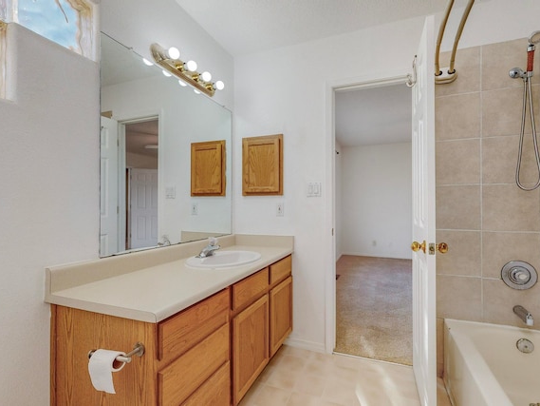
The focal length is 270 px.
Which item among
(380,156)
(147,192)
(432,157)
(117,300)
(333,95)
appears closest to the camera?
(117,300)

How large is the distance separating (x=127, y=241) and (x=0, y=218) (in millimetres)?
531

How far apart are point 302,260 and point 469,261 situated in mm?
1101

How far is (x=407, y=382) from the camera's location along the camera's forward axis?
1.65 m

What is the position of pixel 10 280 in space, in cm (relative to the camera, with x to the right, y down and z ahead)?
(-93, 28, 97)

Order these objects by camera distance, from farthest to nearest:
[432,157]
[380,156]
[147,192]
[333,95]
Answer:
[380,156]
[333,95]
[147,192]
[432,157]

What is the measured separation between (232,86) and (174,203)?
1.20 metres

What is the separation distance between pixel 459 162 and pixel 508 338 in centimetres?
107

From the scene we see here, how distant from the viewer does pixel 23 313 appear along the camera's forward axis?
100 cm

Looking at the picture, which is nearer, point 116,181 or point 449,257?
point 116,181

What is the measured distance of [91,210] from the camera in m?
1.24

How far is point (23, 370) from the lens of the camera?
1.00m

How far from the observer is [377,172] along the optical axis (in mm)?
5440

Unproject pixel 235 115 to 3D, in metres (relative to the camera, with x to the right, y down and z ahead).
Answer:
(-0.30, -0.76, 2.34)

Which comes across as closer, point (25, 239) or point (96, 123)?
point (25, 239)

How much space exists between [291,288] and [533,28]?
229 cm

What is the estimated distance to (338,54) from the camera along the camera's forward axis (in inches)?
78.8

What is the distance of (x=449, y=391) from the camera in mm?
1559

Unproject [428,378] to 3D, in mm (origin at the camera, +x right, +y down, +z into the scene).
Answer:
(735, 813, 1216)

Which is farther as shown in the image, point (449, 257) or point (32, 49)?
point (449, 257)

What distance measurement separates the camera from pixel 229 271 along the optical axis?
1367 millimetres

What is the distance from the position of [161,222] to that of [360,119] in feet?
10.6

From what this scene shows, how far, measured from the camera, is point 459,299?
1.68 m
